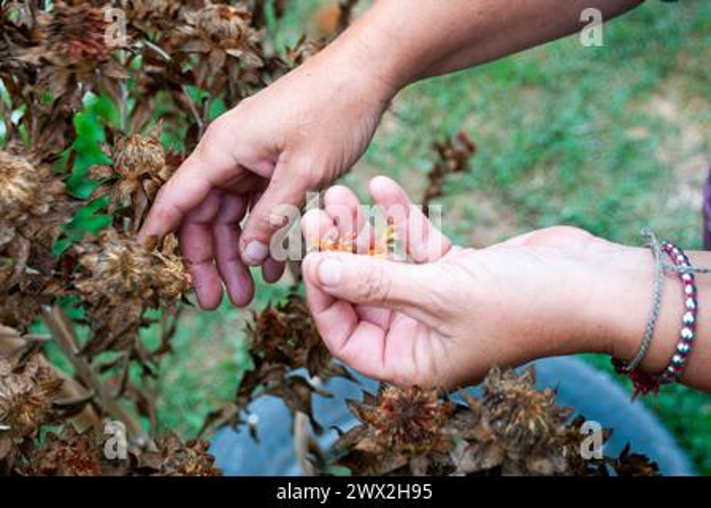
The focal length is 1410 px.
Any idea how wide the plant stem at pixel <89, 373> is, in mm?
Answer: About 8 mm, judging by the image.
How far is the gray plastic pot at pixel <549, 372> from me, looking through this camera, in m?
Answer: About 0.914 m.
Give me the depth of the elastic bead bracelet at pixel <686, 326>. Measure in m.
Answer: 0.644 m from the camera.
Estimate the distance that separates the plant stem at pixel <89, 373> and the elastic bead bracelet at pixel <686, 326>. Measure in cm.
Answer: Around 32.9 cm.
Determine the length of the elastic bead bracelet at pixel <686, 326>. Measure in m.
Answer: around 0.069 m
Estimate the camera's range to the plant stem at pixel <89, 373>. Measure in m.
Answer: Depth: 0.778 m.
